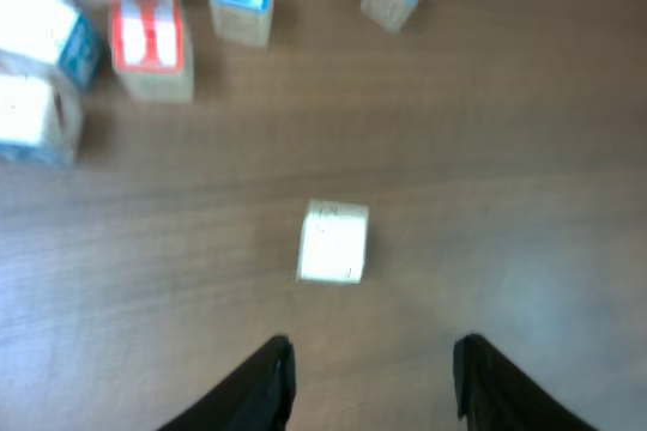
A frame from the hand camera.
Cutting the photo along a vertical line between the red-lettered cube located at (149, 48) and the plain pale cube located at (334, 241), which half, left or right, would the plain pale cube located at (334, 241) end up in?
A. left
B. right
B.
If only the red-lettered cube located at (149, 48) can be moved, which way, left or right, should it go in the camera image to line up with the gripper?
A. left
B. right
B.
